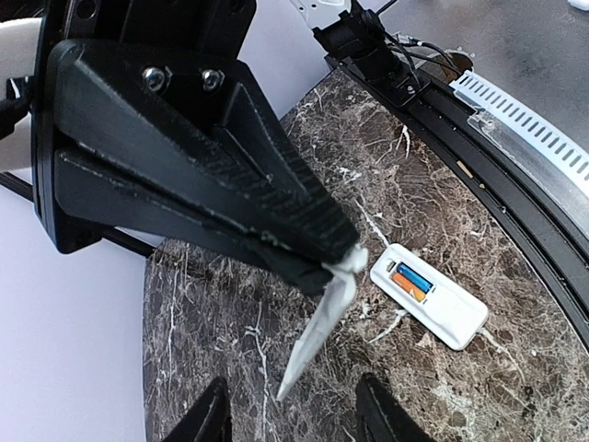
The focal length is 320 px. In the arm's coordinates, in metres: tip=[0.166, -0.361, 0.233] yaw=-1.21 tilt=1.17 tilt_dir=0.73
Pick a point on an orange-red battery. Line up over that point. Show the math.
Orange-red battery: at (401, 281)
Spot straight below the gripper: (452, 389)
Gap right in the image ≈ -0.028 m
Gap up in the image ≈ 0.114 m
Image right, in the arm's axes = (cos(yaw), sin(yaw)) = (cos(-1.21), sin(-1.21)) = (0.353, -0.936)
Image up, in the arm's axes = (-sin(yaw), cos(yaw)) = (0.936, 0.353)
Move = gap right · image right + gap up · image up = -0.028 · (0.353, -0.936) + 0.114 · (0.936, 0.353) = (0.097, 0.066) m
Goal = tip + move = (0.166, -0.361) + (0.097, 0.066) = (0.263, -0.295) m
Length of the move = √(0.097² + 0.066²) = 0.117 m
Lined up before the move (within 0.02 m)? 0.117 ≥ 0.02, so no
